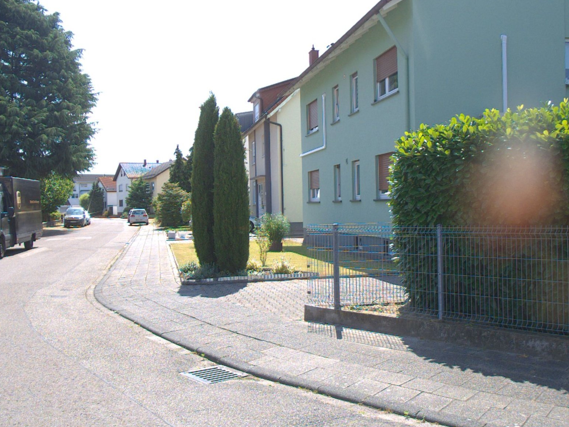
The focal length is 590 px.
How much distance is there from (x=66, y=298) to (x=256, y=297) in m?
3.97

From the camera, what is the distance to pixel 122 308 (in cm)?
994

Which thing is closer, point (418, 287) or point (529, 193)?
point (529, 193)

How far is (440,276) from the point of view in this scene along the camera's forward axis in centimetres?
735

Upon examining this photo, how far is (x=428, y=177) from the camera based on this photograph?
7.25 m

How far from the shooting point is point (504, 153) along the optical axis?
6600mm

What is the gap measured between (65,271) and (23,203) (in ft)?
24.9

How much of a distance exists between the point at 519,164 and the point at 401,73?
1006cm

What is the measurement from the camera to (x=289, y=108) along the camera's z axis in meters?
33.4

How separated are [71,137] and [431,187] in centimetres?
4046

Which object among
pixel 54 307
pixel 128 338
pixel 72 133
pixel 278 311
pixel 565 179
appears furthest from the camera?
pixel 72 133

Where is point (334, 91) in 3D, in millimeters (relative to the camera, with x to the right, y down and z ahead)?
(1821, -4256, 21782)

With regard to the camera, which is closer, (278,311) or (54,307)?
(278,311)

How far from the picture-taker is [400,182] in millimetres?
7403

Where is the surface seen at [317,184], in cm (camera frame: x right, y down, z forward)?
(135, -114, 2475)

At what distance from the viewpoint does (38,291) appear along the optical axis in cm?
1230

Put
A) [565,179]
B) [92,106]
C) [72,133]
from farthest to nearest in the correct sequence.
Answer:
[92,106] → [72,133] → [565,179]

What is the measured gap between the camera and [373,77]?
17.8 metres

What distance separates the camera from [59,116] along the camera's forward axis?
41.0 meters

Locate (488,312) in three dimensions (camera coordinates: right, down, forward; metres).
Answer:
(2.37, 1.10, 6.96)

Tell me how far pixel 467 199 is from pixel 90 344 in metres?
4.81

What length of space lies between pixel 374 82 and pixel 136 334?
12.2 m

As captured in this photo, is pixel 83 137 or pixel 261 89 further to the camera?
pixel 83 137
